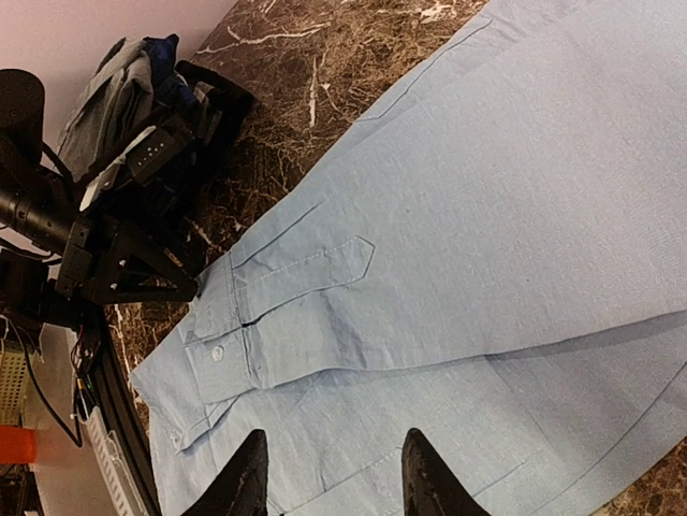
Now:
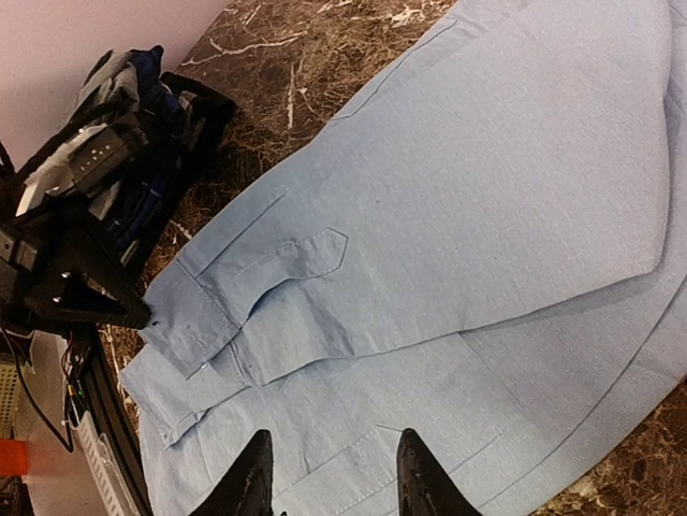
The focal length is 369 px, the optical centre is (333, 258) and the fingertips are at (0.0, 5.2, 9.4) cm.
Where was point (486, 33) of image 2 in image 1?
[528, 38]
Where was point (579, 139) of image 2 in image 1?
[622, 159]
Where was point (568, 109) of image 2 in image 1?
[612, 126]
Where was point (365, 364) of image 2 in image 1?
[387, 385]
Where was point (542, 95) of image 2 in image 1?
[586, 108]
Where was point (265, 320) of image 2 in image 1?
[281, 323]
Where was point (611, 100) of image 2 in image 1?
[658, 121]
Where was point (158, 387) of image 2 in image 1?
[170, 390]
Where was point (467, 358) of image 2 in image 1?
[494, 386]
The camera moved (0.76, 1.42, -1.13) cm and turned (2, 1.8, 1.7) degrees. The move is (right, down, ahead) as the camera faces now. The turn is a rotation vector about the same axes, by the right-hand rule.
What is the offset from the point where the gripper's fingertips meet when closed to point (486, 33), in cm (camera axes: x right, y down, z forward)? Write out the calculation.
Same point in image 1: (528, 38)
Lens distortion: too large to triangulate
Depth by eye ≈ 20.6 cm
Right of the camera ≈ 10.6 cm
Down from the camera ≈ -15.5 cm
Offset = (right, down, depth) - fingertips = (10.6, -15.5, 20.6) - (0.0, 5.2, 9.4) = (10.6, -20.7, 11.2) cm
Between the fingers? no
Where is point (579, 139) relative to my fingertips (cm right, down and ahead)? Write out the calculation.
Same point in image 1: (622, 159)
Lens distortion: large, but it mostly cancels out here
Without the rotation = (622, 159) rotated by (-2, -1.8, -1.7) degrees = (599, 167)
Parallax in y = 167 - 139 = 28 px
Pixels from centre = 167 - 258 = -91 px
Depth = (focal length * move down - pixels from centre * move ahead) / parallax = (369 * 1.42 - (-91) * (-1.13)) / 28 = (523.98 - 102.83) / 28 = 421.15 / 28 = 15.0 cm
Right of the camera ≈ 12.3 cm
Down from the camera ≈ -6.0 cm
Offset = (right, down, depth) - fingertips = (12.3, -6.0, 15.0) - (0.0, 5.2, 9.4) = (12.3, -11.2, 5.6) cm
Between the fingers? no
